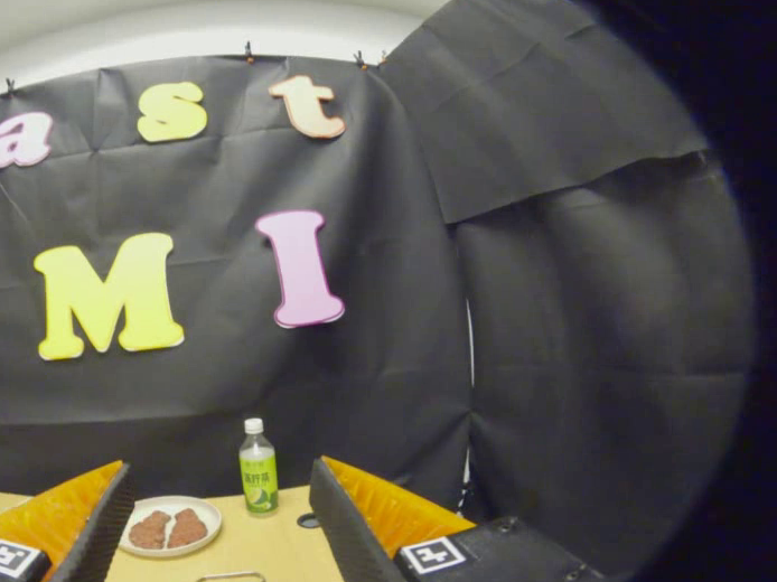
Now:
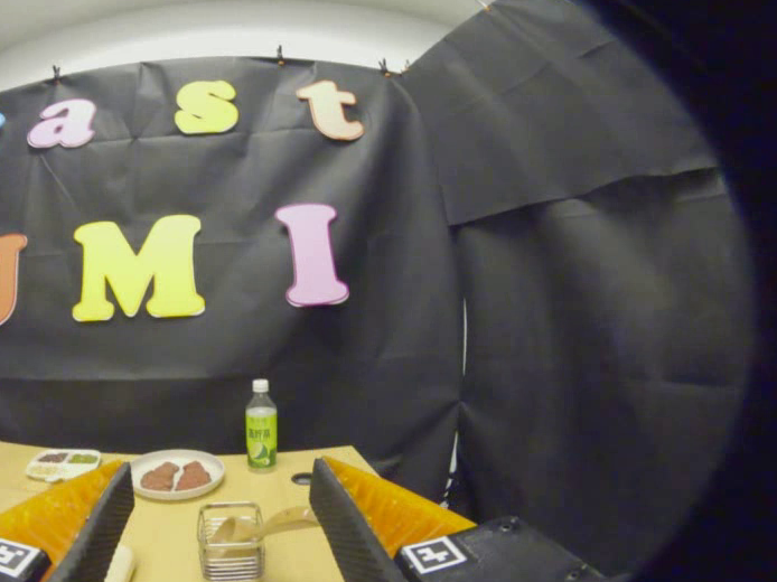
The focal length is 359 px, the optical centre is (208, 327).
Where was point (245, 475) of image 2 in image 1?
[245, 520]
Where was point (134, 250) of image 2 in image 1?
[101, 276]
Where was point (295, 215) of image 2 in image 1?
[277, 225]
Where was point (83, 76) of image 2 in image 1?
[38, 88]
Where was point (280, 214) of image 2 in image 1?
[261, 225]
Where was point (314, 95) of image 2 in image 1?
[288, 92]
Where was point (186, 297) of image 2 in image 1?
[162, 325]
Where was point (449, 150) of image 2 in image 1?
[438, 143]
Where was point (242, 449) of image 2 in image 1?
[239, 491]
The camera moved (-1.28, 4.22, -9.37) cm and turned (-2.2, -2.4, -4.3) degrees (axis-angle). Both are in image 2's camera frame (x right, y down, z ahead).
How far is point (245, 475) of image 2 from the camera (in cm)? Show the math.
Same point in image 1: (245, 520)
Lens distortion: too large to triangulate
Depth by eye: about 63.9 cm
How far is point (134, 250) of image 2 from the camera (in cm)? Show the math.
Same point in image 1: (101, 276)
Lens distortion: too large to triangulate
Depth by eye: about 88.3 cm
